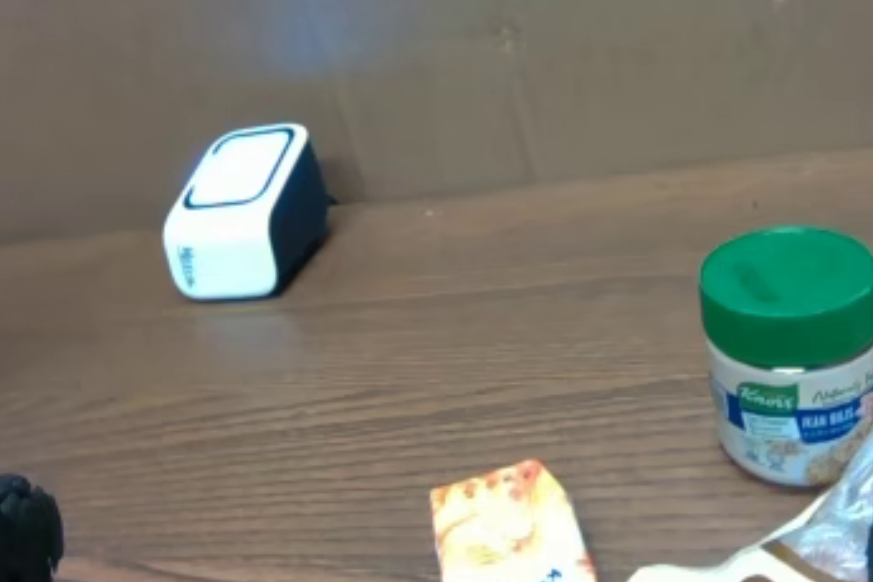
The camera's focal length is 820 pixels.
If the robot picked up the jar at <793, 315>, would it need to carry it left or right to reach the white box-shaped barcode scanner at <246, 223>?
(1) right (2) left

2

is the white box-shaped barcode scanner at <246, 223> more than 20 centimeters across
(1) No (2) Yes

1

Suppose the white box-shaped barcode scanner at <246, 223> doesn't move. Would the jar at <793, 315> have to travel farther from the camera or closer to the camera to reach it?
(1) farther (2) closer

1

